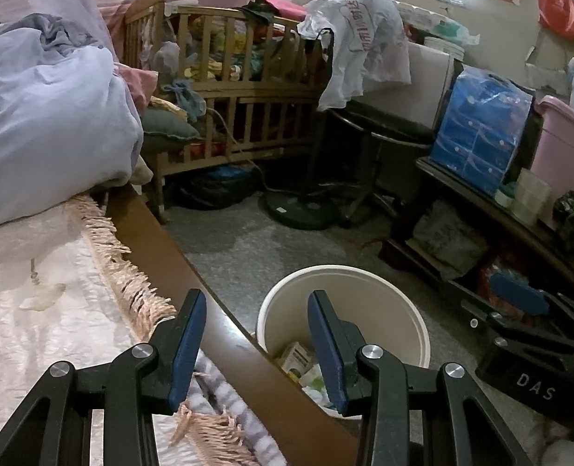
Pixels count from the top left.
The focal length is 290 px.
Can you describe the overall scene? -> A cluttered room with a grey floor is seen from a camera with dark gripper fingers at the bottom of the view. A pale cloth with a large light bundle on it lies on the left, and a round white container stands on the floor near the middle. Wooden slatted furniture, hanging plastic bags and shelves loaded with items fill the background and right side.
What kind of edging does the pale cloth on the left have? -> A ruffled, fringe-like trim
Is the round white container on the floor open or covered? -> Open at the top
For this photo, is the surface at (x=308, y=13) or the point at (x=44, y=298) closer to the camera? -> the point at (x=44, y=298)
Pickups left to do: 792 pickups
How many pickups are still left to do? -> There are 792 pickups left to do.
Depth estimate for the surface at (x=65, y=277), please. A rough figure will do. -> 24cm
